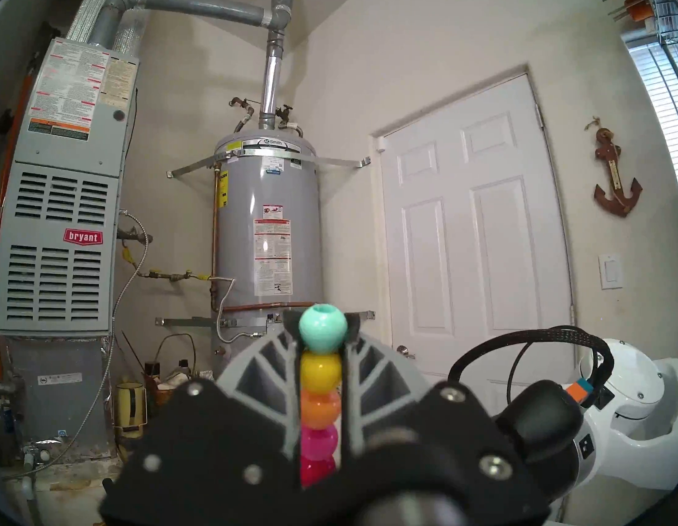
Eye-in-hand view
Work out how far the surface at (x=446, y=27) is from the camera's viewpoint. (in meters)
1.35 metres.

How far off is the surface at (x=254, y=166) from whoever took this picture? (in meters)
1.50 metres.

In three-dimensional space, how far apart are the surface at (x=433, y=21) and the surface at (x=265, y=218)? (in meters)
1.38 metres.

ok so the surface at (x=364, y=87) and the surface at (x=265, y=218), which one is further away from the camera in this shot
The surface at (x=364, y=87).

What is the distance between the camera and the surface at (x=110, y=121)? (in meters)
0.87 metres.

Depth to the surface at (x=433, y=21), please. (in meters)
1.40 metres.

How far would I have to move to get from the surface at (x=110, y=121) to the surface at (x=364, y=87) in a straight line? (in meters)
1.40 metres.

